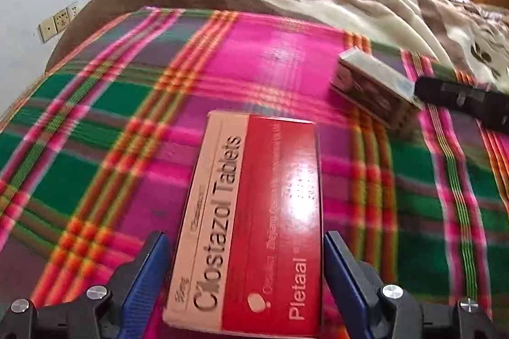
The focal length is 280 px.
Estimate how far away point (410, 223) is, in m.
0.138
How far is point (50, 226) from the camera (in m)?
0.121
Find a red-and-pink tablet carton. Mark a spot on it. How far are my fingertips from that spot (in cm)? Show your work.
Where the fingertips would meet: pixel (245, 235), depth ≈ 13.1 cm
Red-and-pink tablet carton: pixel (249, 226), depth ≈ 11.0 cm
Ahead = object depth − fingertip depth = 11.0 − 13.1 = -2.1 cm
Right of the fingertips ≈ 0.1 cm
Down from the fingertips ≈ -1.0 cm
Total distance = √(ahead² + right² + down²) = √((-2.1)² + 0.1² + (-1.0)²) = 2.3 cm
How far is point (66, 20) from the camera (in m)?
0.940
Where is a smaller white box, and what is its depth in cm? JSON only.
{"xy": [376, 90], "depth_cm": 17.5}
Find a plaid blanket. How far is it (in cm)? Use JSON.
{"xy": [74, 134], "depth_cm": 16.0}
